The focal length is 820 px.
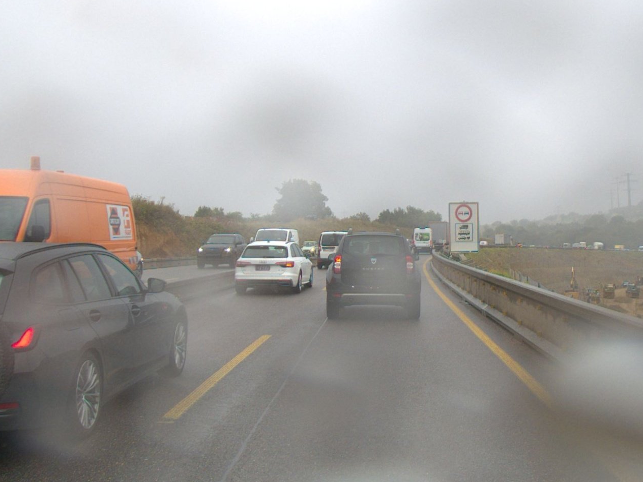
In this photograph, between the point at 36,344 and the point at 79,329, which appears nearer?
the point at 36,344

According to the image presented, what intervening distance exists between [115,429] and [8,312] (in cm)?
198

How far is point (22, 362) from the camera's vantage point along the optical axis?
522 cm

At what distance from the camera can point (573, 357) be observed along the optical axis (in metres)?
9.08

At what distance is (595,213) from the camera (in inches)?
1291

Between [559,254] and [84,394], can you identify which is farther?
[559,254]

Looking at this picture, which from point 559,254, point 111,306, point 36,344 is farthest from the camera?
point 559,254

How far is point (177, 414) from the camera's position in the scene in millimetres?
7235

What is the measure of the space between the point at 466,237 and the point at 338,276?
65.5 feet

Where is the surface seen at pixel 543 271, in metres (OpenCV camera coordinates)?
(9.17, 1.22, 33.34)

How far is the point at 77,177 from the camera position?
15711 millimetres

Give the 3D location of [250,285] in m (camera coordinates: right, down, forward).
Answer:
(-1.87, 1.13, 22.10)

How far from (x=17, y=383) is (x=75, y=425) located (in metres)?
1.10

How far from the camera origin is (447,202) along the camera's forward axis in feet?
112

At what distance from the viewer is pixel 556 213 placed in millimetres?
33142

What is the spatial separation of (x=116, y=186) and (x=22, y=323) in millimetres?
12772

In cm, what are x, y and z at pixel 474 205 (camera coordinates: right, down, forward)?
(639, -142, 3399)

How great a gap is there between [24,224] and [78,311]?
10.1 m

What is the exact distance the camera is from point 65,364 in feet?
19.2

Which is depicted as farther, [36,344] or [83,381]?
[36,344]

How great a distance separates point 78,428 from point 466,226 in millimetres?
29403

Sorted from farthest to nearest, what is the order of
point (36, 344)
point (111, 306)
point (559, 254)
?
point (559, 254)
point (111, 306)
point (36, 344)

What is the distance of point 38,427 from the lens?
5.41 metres
